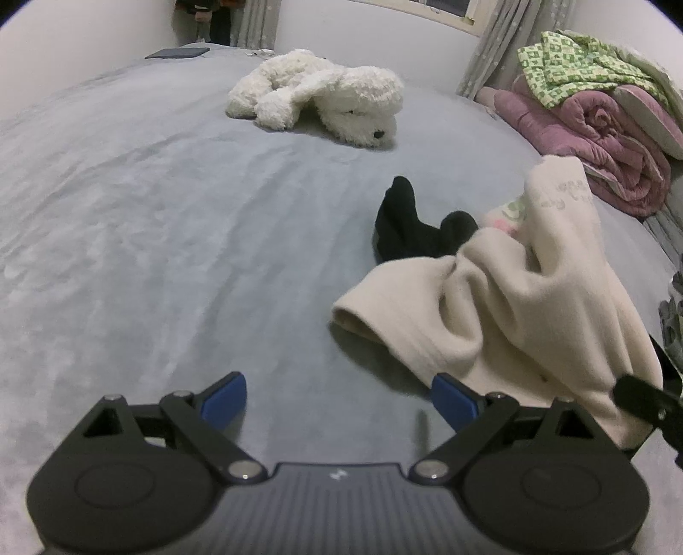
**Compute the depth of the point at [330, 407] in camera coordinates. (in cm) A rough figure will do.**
From where the picture was taken, the point at [330, 407] is about 16cm away.

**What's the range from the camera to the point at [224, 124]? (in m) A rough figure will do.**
The point at [224, 124] is at a depth of 0.38m.

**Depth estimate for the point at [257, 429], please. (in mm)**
The depth of the point at [257, 429] is 145mm.

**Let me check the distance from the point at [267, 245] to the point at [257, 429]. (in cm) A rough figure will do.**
In the real scene, the point at [267, 245] and the point at [257, 429] are separated by 14cm, point to point.

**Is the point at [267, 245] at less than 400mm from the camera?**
Yep

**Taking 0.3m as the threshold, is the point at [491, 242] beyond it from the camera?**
Nope

